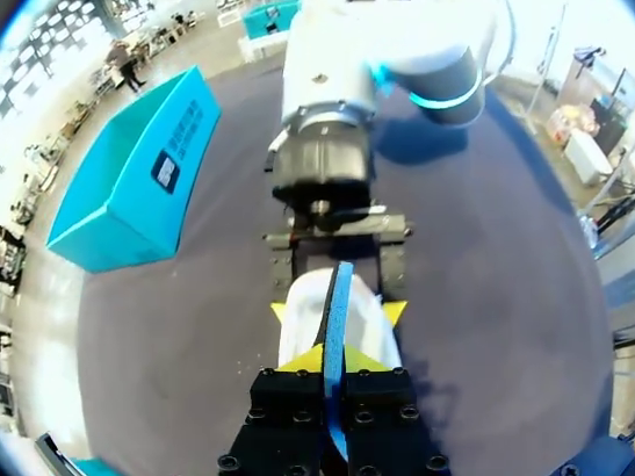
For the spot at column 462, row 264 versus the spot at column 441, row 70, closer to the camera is the spot at column 441, row 70.
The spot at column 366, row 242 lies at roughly 279 mm from the camera.
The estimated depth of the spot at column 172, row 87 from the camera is 401 mm.
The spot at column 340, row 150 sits 144 mm from the camera.
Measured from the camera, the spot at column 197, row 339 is 261 mm away.
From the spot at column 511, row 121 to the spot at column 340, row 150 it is 454 mm.
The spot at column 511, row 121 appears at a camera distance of 335 mm.
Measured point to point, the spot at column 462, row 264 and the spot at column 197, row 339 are 330 mm apart.
